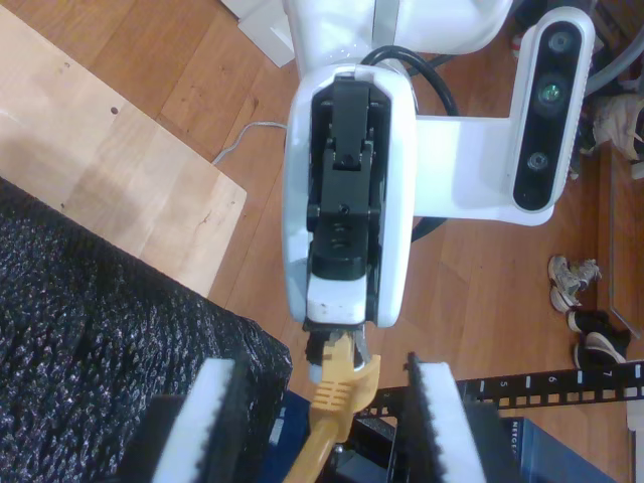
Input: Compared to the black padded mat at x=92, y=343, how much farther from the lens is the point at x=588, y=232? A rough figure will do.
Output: By about 3.0 m.
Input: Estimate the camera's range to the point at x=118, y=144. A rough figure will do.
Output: The depth is 0.7 m.
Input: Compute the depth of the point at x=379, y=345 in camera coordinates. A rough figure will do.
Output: It's about 2.1 m away.
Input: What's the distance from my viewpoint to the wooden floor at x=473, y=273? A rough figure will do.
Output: 2.6 m from the camera.
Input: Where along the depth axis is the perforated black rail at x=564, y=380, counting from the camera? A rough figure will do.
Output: It's about 0.5 m away.
